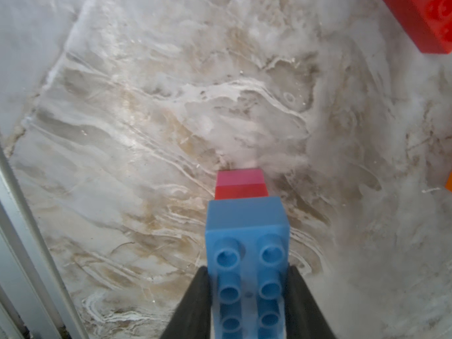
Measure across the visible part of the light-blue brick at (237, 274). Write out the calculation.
Real size ≈ 3.0 cm
Endpoints: (209, 274), (285, 274)
Size in the image = 285 − 209 = 76 px
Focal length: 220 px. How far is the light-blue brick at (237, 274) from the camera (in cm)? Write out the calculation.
Depth = focal length × real size / size in the image = 220 × 3.0 / 76 = 8.7 cm
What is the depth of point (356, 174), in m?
0.173
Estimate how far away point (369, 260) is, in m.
0.215
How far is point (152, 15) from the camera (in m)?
0.117
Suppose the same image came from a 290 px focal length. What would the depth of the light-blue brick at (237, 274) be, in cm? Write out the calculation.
Depth = focal length × real size / size in the image = 290 × 3.0 / 76 = 11.4 cm
